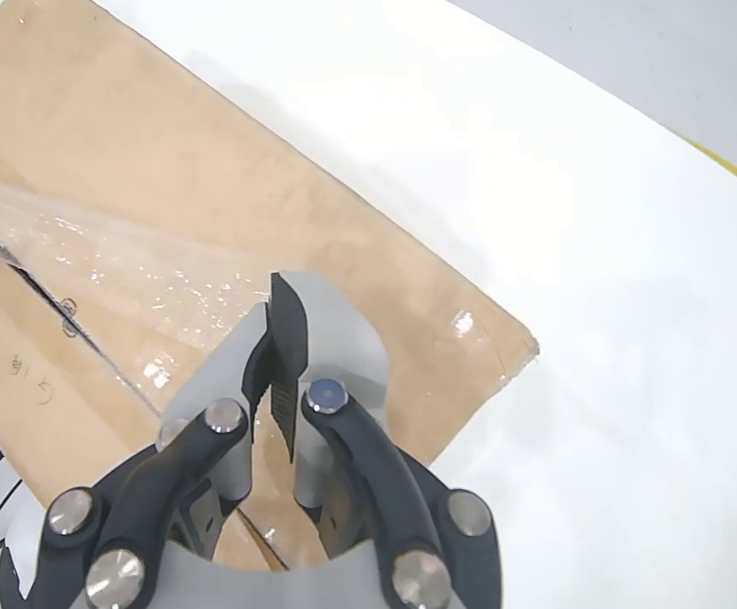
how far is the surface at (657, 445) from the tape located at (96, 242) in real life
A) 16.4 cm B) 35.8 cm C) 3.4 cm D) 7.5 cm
B) 35.8 cm
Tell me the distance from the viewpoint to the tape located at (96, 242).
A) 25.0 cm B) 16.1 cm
B) 16.1 cm
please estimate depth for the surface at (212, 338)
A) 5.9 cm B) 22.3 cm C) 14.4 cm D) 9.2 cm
C) 14.4 cm
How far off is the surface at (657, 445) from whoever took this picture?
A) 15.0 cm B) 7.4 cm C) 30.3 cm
C) 30.3 cm
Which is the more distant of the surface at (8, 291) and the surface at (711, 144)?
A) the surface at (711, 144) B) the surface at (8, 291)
A) the surface at (711, 144)
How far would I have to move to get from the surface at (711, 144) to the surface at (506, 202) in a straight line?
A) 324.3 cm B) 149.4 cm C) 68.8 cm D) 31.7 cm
C) 68.8 cm
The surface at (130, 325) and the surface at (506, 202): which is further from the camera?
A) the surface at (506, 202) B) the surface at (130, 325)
A) the surface at (506, 202)
